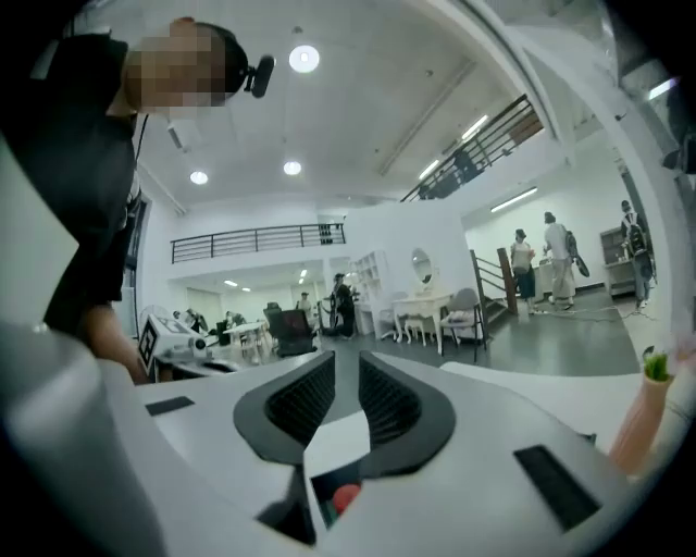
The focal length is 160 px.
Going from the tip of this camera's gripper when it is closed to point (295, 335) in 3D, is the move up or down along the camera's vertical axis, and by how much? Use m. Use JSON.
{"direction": "down", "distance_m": 0.686}

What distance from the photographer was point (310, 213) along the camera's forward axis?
232.36 inches

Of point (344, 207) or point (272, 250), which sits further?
point (344, 207)

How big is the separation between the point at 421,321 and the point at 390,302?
0.988 m

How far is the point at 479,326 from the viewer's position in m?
1.684

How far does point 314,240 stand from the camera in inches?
221.50

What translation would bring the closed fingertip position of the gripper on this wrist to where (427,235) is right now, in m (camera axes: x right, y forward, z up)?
(1.267, 2.387, 0.705)

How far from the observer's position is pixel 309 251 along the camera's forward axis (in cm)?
533.6

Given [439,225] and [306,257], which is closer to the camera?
[439,225]

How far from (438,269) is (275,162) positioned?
5771mm

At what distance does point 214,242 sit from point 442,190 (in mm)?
6913

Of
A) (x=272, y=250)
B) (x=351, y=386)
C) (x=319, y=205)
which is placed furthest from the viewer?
(x=319, y=205)

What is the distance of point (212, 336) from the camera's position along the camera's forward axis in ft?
16.033

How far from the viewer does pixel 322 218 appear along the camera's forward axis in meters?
6.213

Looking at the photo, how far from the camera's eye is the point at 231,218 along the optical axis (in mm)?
4753

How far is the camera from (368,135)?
172.52 inches

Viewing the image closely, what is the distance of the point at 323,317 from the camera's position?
4490mm

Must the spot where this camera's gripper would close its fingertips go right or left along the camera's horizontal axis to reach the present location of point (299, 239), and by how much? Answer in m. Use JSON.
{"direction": "left", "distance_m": 1.725}

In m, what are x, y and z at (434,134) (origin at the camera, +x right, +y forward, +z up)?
(2.951, 4.345, 4.961)

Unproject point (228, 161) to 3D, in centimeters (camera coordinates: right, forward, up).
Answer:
(-389.7, 394.4, 366.8)

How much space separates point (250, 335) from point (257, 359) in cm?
48.1

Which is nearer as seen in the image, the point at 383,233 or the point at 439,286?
the point at 439,286

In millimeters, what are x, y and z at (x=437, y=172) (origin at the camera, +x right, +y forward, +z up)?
(2322, 3661, 2745)

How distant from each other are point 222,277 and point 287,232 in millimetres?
2727

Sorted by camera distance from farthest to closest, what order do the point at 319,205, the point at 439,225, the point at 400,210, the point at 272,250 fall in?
1. the point at 319,205
2. the point at 272,250
3. the point at 400,210
4. the point at 439,225

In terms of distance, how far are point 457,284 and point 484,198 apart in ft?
8.279

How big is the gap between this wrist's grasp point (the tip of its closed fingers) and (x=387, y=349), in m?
2.829
